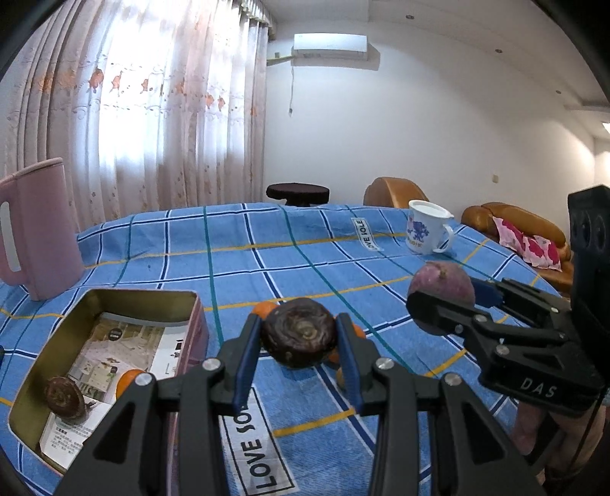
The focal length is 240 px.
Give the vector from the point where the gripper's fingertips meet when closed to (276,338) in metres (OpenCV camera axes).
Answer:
(-0.010, 0.002, -0.025)

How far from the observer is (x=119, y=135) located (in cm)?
76.6

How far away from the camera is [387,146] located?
2176 millimetres

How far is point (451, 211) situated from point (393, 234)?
2470mm

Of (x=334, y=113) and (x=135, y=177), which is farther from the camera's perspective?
(x=334, y=113)

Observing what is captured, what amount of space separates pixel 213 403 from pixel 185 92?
1.572m

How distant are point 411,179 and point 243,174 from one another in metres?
1.792

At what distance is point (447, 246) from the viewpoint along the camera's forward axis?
414 millimetres

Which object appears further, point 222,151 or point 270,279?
point 222,151

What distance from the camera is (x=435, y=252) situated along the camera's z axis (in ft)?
1.438

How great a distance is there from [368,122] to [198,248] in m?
2.442

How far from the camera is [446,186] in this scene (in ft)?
7.232

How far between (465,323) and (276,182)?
2636 mm

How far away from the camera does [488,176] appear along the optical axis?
2003 mm

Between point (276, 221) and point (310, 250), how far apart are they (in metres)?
0.087

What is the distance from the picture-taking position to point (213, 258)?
1.194 feet

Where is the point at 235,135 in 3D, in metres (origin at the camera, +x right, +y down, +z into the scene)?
(-0.568, -1.142, 1.851)

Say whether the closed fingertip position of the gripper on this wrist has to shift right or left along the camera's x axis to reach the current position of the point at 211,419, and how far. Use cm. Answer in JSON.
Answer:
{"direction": "left", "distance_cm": 2.5}

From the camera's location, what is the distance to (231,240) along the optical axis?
405mm

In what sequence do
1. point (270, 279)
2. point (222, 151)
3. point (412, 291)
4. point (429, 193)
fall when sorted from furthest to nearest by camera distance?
point (429, 193)
point (222, 151)
point (270, 279)
point (412, 291)

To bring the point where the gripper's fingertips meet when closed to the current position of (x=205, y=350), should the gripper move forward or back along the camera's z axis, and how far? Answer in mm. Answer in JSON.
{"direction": "forward", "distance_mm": 66}

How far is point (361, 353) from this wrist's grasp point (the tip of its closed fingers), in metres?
0.053

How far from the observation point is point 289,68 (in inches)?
77.44

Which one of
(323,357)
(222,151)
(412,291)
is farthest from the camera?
(222,151)

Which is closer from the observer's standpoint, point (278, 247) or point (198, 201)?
point (278, 247)

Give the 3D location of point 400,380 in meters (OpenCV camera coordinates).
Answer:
(0.035, 0.041, 0.066)

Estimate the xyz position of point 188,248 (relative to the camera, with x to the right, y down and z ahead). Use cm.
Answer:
(-19.3, -2.2, 37.8)
